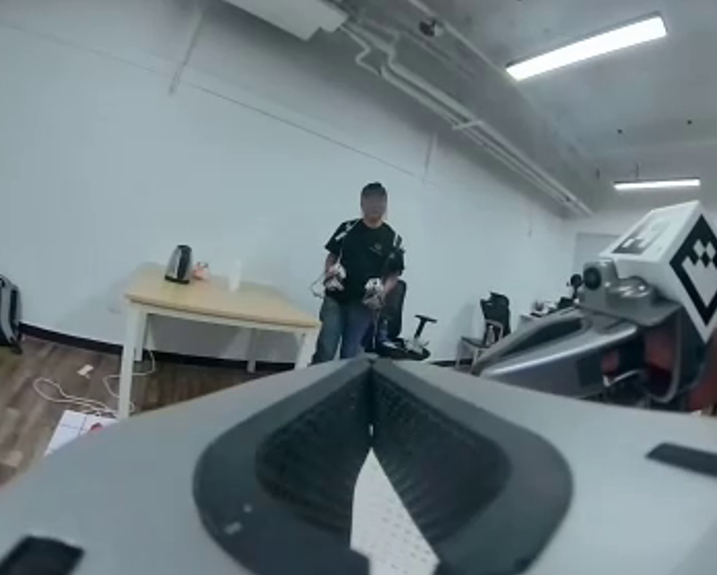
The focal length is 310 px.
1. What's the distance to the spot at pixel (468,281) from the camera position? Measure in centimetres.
388.9 centimetres
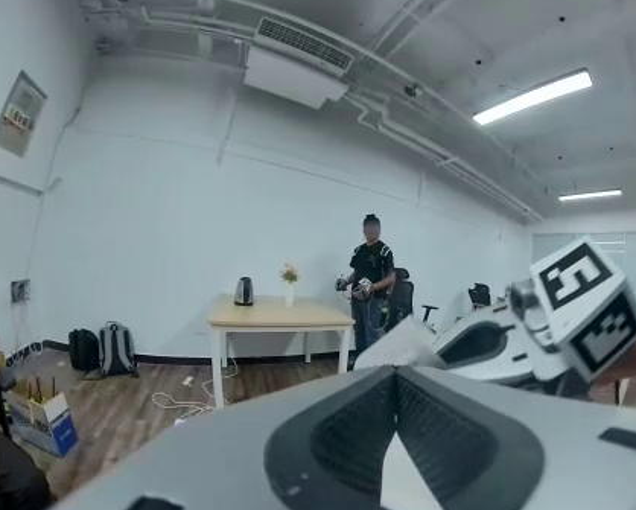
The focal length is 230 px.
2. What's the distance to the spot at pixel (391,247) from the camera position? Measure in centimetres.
292.3 centimetres
